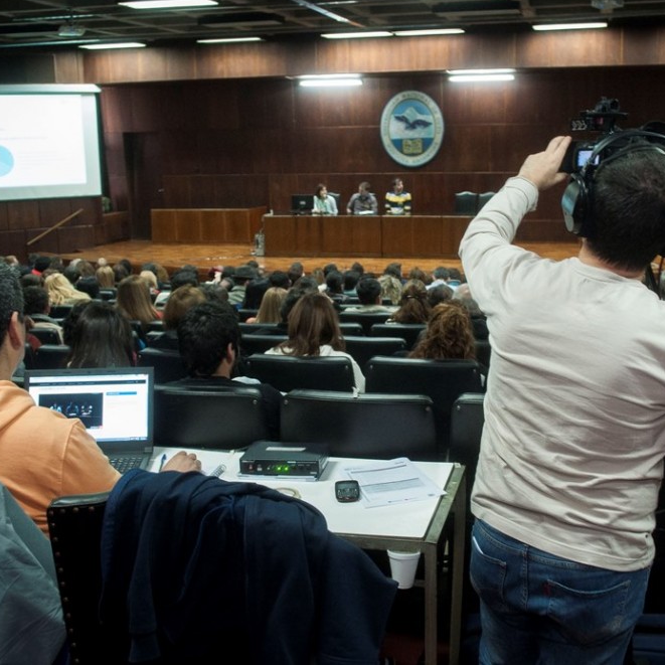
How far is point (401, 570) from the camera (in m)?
2.270
